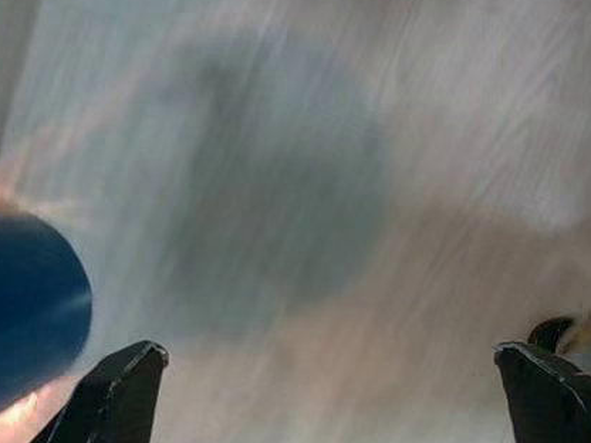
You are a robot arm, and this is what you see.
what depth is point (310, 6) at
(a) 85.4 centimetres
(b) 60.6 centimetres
b
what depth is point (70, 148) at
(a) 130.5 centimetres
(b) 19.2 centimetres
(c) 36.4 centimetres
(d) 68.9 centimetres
d
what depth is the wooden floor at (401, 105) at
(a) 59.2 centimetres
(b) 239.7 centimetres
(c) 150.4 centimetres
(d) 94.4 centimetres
a
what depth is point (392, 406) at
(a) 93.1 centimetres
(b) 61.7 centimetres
b
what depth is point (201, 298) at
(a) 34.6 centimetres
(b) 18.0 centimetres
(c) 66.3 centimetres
c
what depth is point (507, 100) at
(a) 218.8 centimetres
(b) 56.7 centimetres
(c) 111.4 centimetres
b
